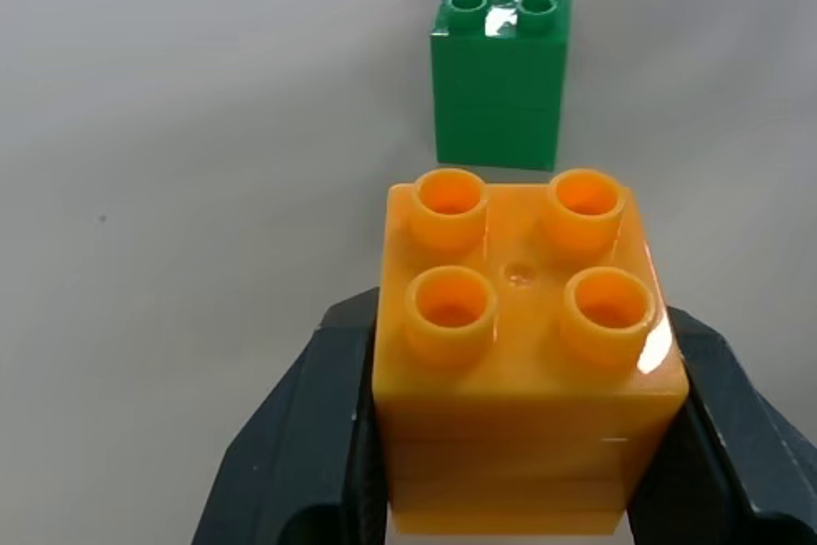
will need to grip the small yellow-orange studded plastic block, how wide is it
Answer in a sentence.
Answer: The real width of the small yellow-orange studded plastic block is roughly 0.032 meters.
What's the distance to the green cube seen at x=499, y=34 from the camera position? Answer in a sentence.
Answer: The distance from the camera to the green cube seen at x=499, y=34 is 0.148 meters.
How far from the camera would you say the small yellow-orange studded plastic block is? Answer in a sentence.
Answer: From the viewpoint of this photo, the small yellow-orange studded plastic block is 0.067 meters away.
